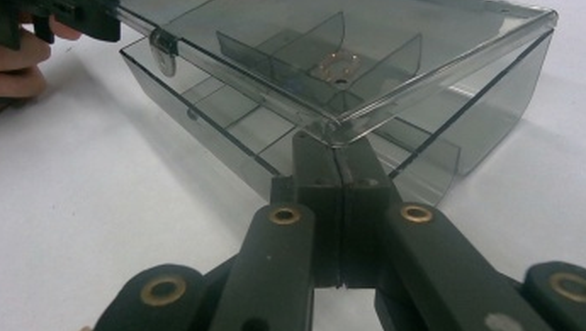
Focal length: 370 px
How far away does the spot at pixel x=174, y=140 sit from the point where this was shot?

0.219 meters.

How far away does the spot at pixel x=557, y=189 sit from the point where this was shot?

0.143 meters.

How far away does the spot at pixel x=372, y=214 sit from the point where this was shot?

0.076 meters.

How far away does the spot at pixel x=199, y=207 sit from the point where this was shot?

0.177 meters.

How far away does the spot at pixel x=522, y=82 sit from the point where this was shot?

0.144 meters.

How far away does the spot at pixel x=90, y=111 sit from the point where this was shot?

0.261 meters.

